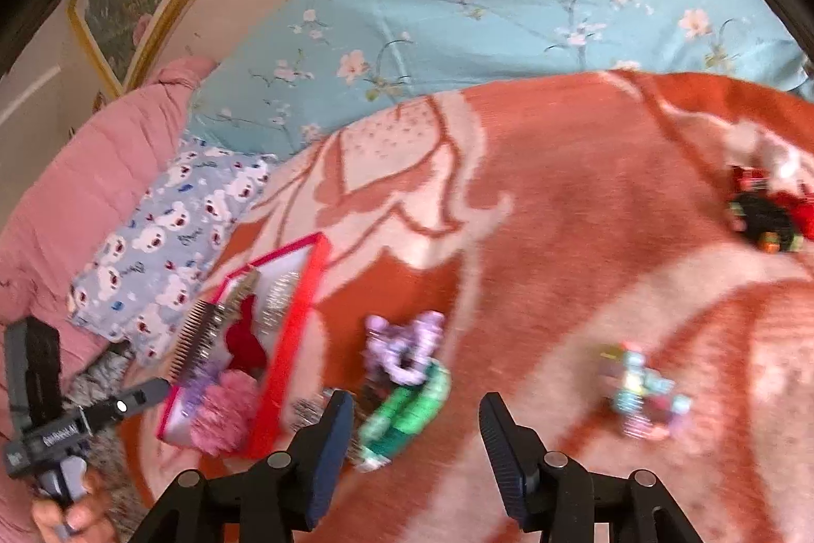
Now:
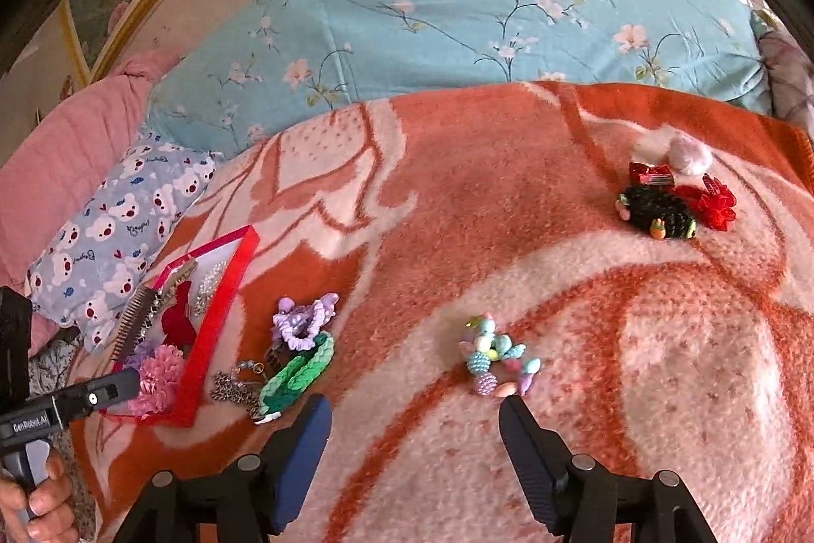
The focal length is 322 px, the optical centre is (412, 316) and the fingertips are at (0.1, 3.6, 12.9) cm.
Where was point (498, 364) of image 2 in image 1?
[644, 402]
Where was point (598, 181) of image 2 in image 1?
[701, 186]
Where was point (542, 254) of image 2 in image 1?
[667, 270]
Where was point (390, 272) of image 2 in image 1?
[500, 288]
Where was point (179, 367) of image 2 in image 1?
[252, 397]
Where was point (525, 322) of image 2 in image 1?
[663, 351]
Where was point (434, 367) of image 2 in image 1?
[574, 406]
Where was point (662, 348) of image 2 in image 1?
[782, 376]
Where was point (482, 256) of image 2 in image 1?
[604, 271]
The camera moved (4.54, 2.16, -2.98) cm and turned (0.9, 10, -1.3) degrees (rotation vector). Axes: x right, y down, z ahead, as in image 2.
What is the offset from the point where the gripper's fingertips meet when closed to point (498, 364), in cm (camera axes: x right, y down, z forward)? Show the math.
Same point in image 1: (644, 402)
Lens distortion: too large to triangulate
Depth by eye ≈ 17.9 cm
Right of the camera ≈ 5.0 cm
Down from the camera ≈ 2.8 cm
Offset = (right, down, depth) - fingertips = (5.0, 2.8, 17.9) - (0.1, 3.6, 12.9) = (4.9, -0.8, 5.0) cm
Would the fingertips close on that exact spot? no
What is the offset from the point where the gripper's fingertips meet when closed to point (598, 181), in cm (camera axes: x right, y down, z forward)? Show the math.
Same point in image 1: (701, 186)
Lens distortion: too large to triangulate
Depth by eye ≈ 24.6 cm
Right of the camera ≈ 17.5 cm
Down from the camera ≈ -12.6 cm
Offset = (right, down, depth) - fingertips = (17.5, -12.6, 24.6) - (0.1, 3.6, 12.9) = (17.4, -16.2, 11.7) cm
Would the fingertips close on that exact spot? no
